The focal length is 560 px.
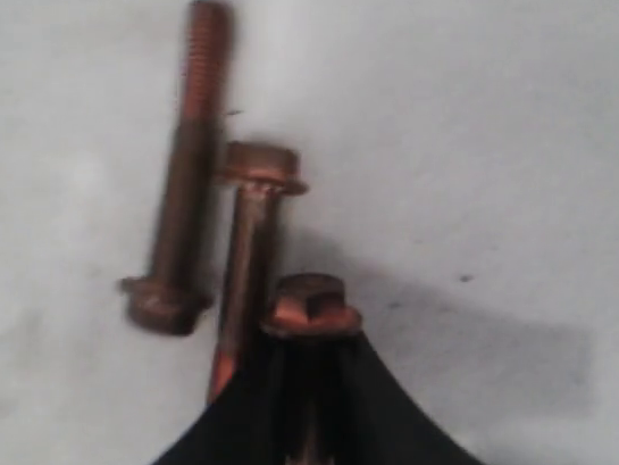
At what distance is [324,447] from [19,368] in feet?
0.29

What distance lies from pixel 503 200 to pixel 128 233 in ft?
0.30

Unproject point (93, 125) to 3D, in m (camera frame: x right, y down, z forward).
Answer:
(-0.053, -0.026, 0.138)

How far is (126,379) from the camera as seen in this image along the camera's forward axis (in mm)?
145

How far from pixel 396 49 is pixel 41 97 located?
0.286ft

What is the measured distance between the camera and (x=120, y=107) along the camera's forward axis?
137 millimetres

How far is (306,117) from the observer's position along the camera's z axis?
13.4cm

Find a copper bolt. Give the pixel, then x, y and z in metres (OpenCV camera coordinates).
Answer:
(311, 307), at (0.000, 0.014, 0.105)

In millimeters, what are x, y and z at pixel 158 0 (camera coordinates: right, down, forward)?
(-36, -55, 133)

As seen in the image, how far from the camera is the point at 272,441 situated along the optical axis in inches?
3.18

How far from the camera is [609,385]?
0.454 feet

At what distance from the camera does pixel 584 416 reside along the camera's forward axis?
140 millimetres

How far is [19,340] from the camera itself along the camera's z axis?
0.15 metres

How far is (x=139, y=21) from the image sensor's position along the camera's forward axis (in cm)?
13.4

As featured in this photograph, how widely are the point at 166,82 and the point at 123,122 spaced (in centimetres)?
1.5
